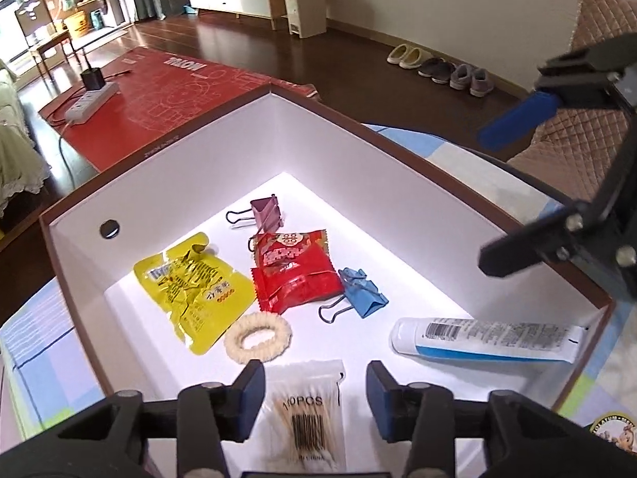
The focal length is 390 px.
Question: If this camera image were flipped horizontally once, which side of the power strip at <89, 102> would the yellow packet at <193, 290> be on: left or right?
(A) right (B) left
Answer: B

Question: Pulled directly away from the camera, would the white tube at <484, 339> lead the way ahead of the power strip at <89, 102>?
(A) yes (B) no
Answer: B

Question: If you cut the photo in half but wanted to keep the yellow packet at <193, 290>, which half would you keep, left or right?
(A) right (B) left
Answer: B

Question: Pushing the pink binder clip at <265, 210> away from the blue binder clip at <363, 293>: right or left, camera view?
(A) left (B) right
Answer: A

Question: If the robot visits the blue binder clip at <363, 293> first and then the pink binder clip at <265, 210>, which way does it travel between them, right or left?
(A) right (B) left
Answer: B

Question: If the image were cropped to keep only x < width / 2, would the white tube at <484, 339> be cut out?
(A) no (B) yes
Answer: B

